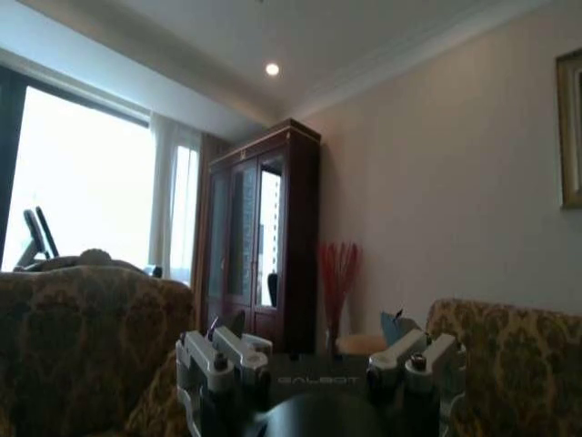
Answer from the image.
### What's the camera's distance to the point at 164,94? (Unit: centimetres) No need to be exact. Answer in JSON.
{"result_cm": 304}

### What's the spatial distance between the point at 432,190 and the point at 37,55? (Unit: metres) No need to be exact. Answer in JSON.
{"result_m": 3.46}

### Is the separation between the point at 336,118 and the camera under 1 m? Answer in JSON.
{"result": false}

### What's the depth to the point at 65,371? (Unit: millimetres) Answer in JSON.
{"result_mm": 1272}

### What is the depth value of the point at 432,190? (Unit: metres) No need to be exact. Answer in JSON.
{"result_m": 2.17}

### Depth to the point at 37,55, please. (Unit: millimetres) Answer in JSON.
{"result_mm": 2614}

